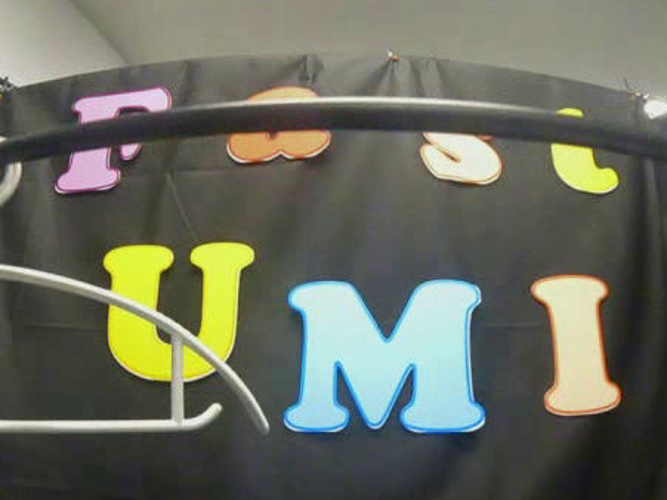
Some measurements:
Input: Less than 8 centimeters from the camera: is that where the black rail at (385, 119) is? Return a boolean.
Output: false
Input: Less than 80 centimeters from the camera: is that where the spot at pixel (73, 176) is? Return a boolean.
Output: false
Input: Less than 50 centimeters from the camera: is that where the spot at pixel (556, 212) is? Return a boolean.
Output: false
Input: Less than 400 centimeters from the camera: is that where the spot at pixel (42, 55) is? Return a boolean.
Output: true
